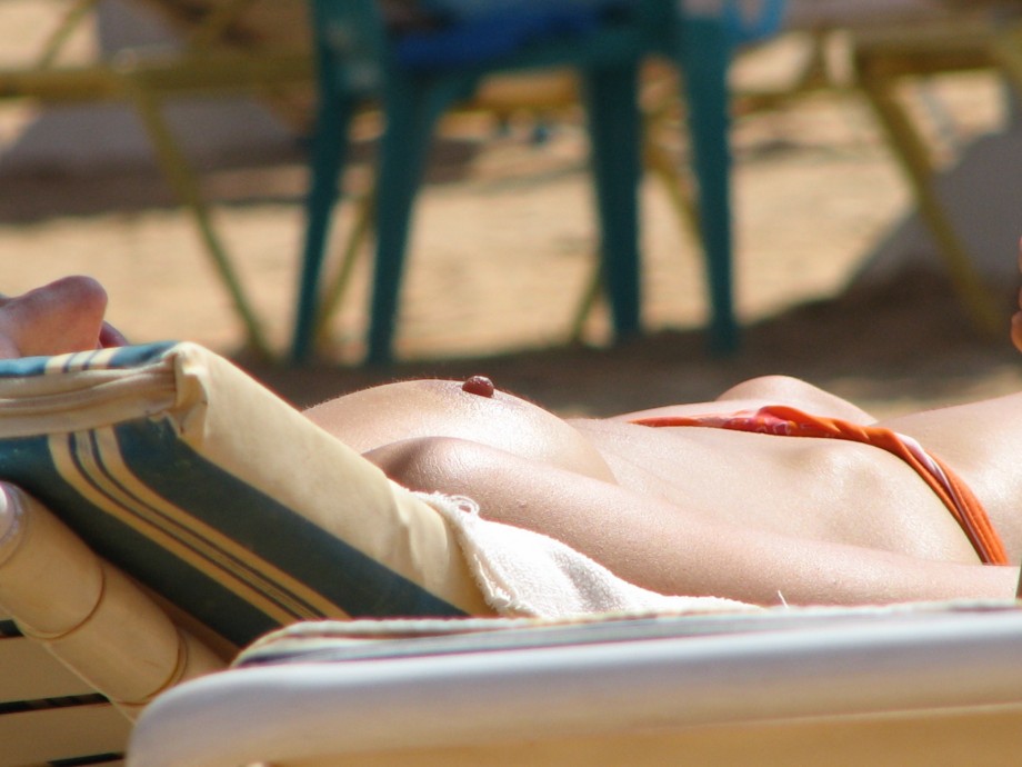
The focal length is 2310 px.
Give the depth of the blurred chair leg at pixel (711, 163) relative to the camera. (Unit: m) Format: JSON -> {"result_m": 2.906}
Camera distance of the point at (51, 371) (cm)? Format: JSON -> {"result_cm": 97.4}
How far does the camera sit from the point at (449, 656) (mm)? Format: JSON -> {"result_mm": 884}
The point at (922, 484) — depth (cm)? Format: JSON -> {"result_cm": 129.9}
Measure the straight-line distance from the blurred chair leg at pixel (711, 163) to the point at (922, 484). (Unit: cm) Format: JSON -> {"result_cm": 164.2}
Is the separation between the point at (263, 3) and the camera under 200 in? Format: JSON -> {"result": true}
